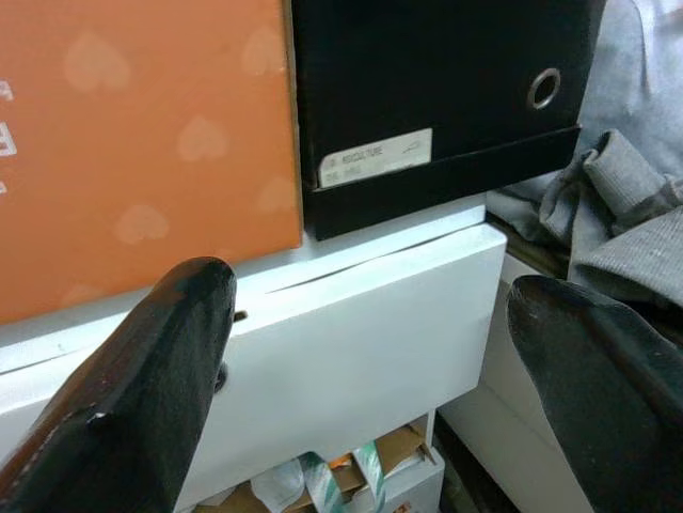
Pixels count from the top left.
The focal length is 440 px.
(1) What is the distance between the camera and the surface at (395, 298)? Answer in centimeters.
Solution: about 26.1 cm
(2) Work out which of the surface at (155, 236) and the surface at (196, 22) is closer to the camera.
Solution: the surface at (196, 22)
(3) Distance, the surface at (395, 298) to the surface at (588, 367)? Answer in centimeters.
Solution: about 18.9 cm
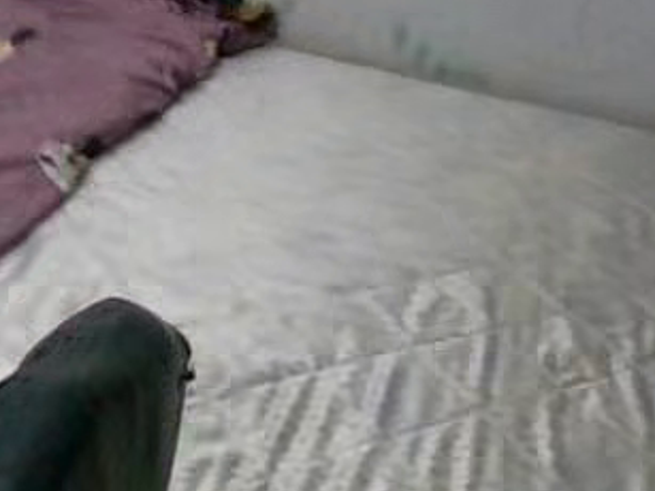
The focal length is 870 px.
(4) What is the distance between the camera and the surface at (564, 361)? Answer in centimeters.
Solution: about 76.9 cm
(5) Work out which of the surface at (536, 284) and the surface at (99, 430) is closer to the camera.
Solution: the surface at (99, 430)
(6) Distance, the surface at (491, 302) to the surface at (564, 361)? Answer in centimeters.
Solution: about 10.2 cm
